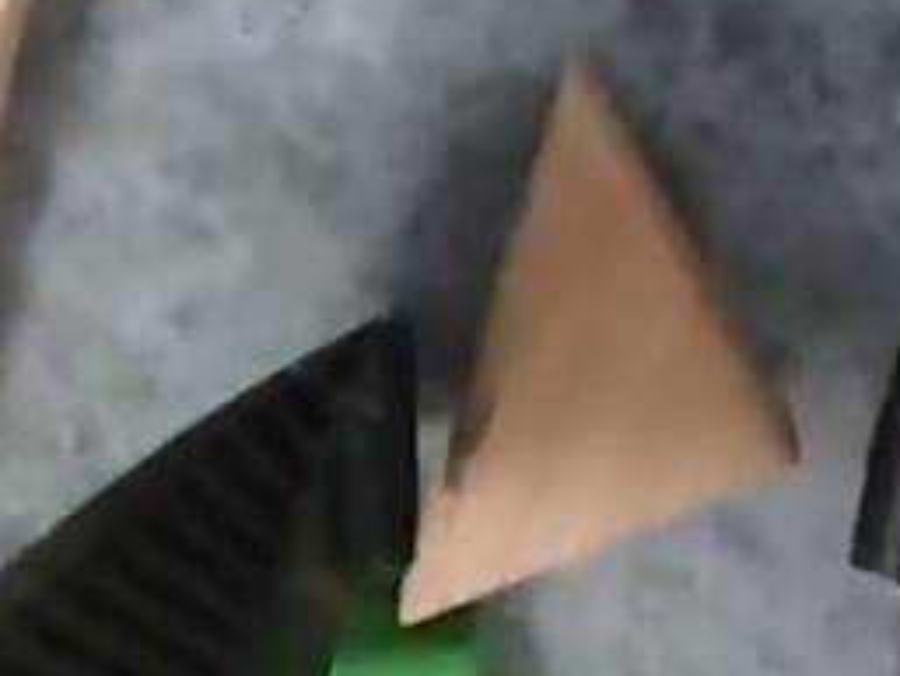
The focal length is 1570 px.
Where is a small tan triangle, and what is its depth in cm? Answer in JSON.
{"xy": [618, 411], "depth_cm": 11.2}
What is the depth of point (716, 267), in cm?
11.8
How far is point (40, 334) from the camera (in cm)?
12.3
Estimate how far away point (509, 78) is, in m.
0.11
